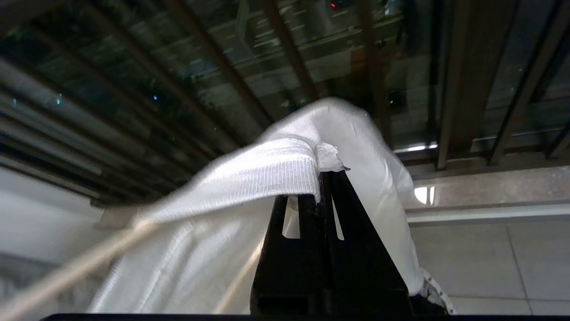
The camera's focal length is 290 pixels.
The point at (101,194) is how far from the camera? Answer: around 1374 mm
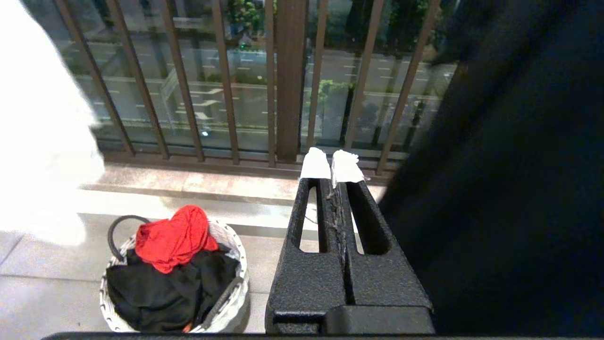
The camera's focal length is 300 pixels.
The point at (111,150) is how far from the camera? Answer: around 1141 mm
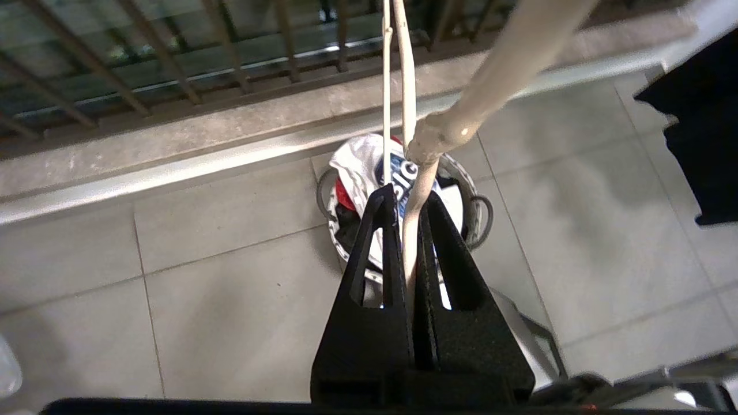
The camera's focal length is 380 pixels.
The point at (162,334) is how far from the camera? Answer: around 1132 mm
